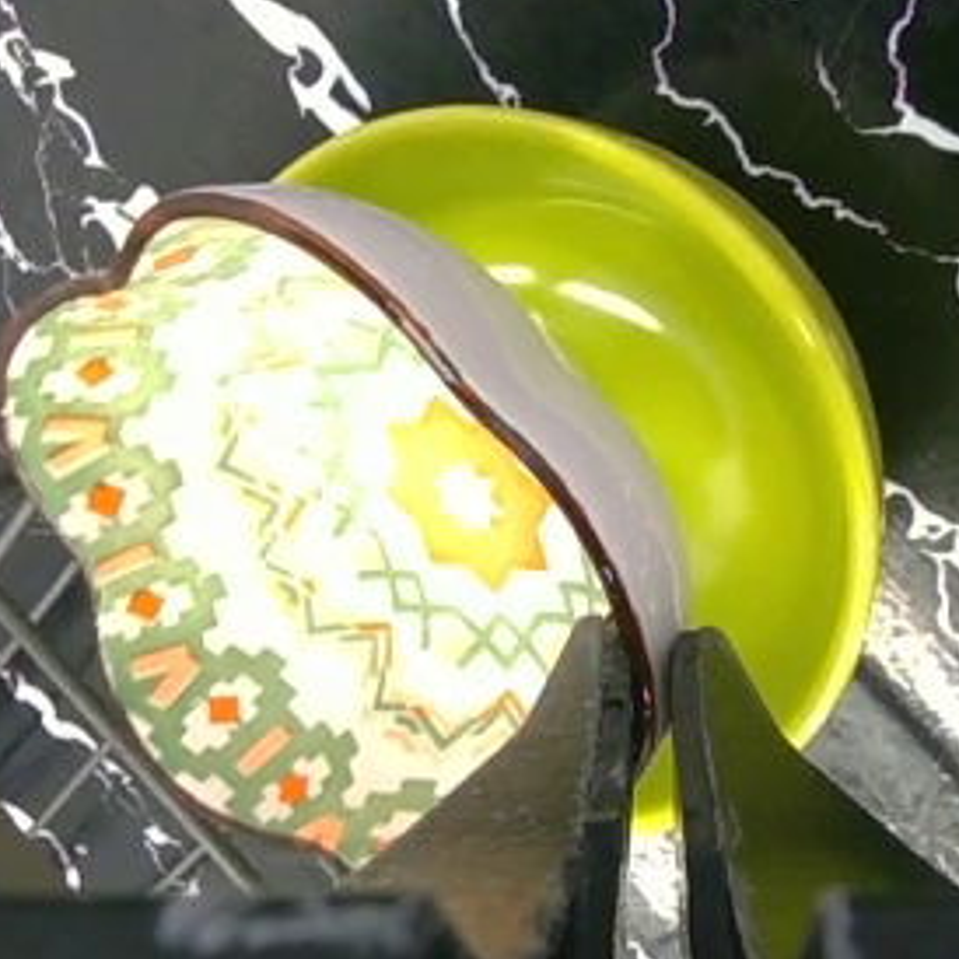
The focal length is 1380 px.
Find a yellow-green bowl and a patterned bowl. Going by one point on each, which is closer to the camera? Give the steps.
Yellow-green bowl: pixel (670, 292), depth: about 21.0 cm
Patterned bowl: pixel (344, 502), depth: about 18.6 cm
Compare the depths: 18.6 < 21.0
Closer: patterned bowl
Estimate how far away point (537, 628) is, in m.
0.18
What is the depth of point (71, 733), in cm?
33.6
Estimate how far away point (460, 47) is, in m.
0.24
